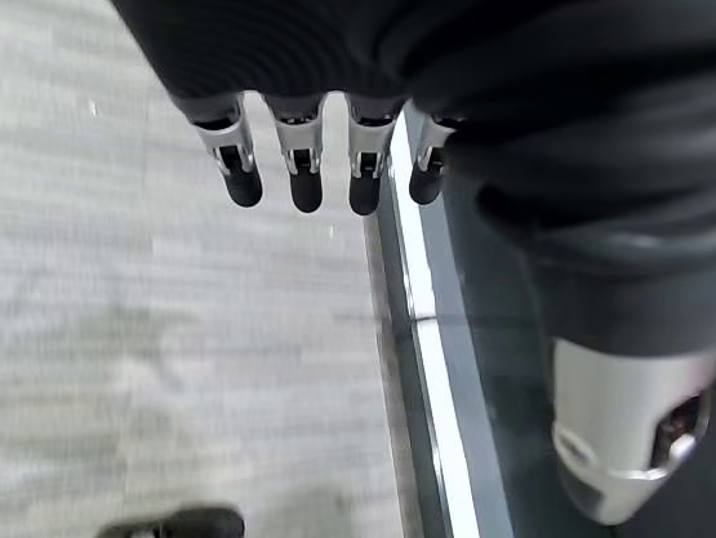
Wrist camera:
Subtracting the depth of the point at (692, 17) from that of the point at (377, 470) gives 0.648 meters.
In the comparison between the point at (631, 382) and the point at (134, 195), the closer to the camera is the point at (631, 382).
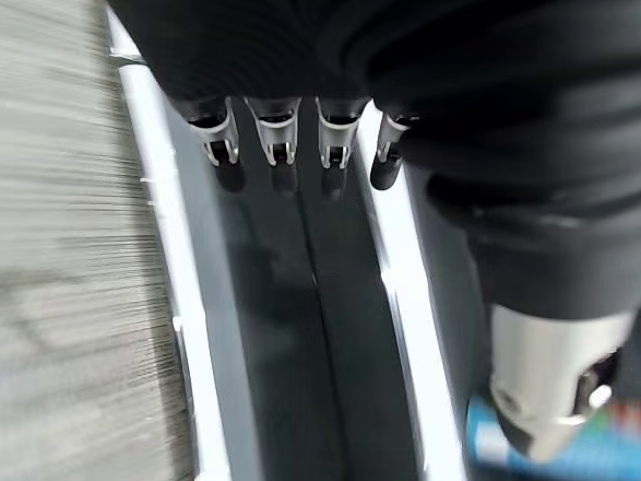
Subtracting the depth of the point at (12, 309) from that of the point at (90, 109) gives 0.145 meters.
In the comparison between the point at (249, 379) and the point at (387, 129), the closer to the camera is the point at (387, 129).
